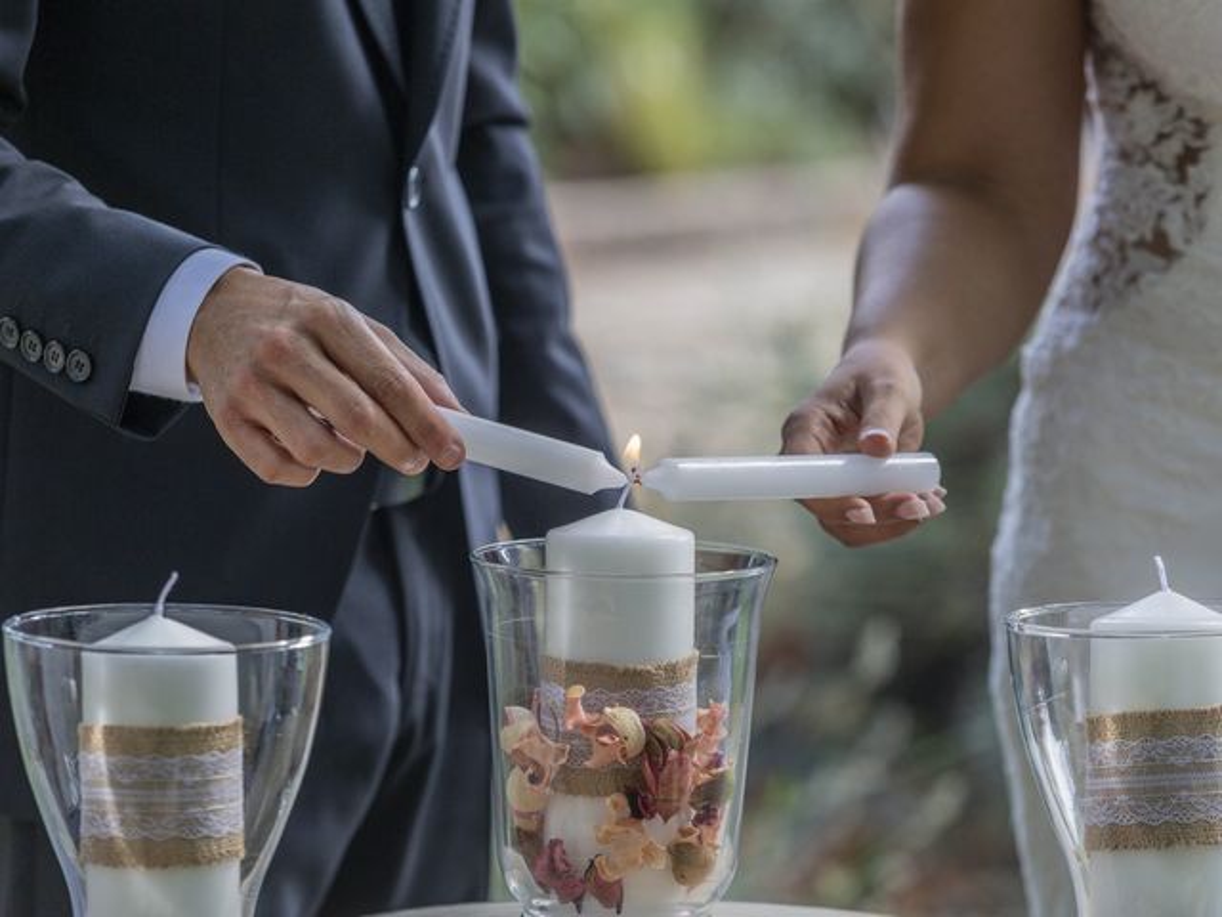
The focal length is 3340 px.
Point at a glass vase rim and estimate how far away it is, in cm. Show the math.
Location: (718, 547)
Edge pixels: (470, 558), (776, 566)
Size in pixels = sqrt((776 - 470)**2 + (566 - 558)**2) = 306 px
Real size ~ 15.1 cm
Depth = focal length * real size / size in pixels = 3340 * 15.1 / 306 = 164.8 cm
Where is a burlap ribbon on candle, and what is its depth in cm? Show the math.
Location: (161, 795)
Edge pixels: (81, 801), (241, 789)
Size in pixels = sqrt((241 - 81)**2 + (801 - 789)**2) = 160 px
Real size ~ 7.3 cm
Depth = focal length * real size / size in pixels = 3340 * 7.3 / 160 = 152.4 cm
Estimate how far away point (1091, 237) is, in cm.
222.4
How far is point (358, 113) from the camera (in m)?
1.99
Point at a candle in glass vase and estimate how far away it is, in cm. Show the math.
Location: (617, 665)
Edge pixels: (606, 910), (621, 509)
Size in pixels = sqrt((621 - 606)**2 + (910 - 509)**2) = 401 px
Real size ~ 19.1 cm
Depth = focal length * real size / size in pixels = 3340 * 19.1 / 401 = 159.1 cm
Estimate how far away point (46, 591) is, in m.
1.97
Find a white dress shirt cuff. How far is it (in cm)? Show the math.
Location: (178, 325)
Edge pixels: (149, 394), (210, 249)
Size in pixels = sqrt((210 - 149)**2 + (394 - 249)**2) = 157 px
Real size ~ 7.9 cm
Depth = focal length * real size / size in pixels = 3340 * 7.9 / 157 = 168.1 cm
